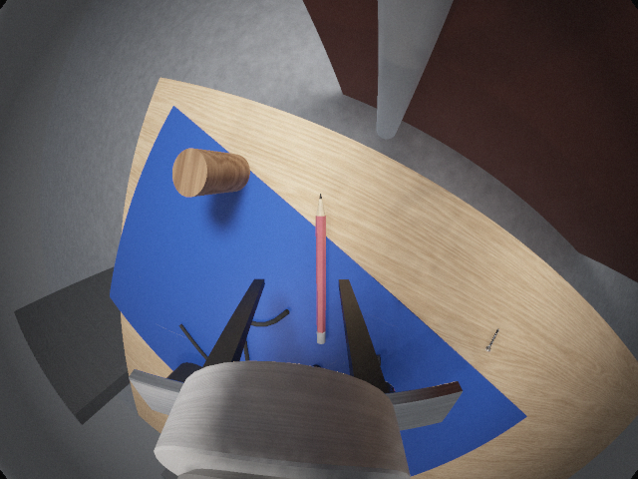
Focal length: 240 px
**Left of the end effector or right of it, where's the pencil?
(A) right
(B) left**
(A) right

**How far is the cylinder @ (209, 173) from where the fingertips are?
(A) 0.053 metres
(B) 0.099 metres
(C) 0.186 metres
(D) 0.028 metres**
(B) 0.099 metres

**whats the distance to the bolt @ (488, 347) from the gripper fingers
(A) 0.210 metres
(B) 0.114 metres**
(A) 0.210 metres

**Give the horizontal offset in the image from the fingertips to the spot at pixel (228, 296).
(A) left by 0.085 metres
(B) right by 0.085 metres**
(A) left by 0.085 metres

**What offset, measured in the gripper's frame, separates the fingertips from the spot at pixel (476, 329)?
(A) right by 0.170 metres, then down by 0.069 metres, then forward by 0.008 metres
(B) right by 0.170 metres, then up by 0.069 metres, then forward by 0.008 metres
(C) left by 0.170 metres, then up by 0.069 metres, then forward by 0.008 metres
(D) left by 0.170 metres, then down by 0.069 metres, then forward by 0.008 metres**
(A) right by 0.170 metres, then down by 0.069 metres, then forward by 0.008 metres

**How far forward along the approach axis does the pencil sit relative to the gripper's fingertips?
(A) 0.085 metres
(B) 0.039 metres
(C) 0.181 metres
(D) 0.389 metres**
(B) 0.039 metres

